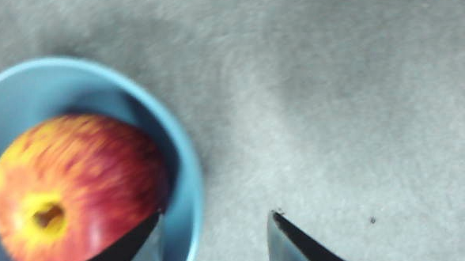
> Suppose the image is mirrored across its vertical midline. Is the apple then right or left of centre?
Right.
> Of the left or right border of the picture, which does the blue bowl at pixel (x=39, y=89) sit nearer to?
Left.
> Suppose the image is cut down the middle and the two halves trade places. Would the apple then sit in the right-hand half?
Yes.
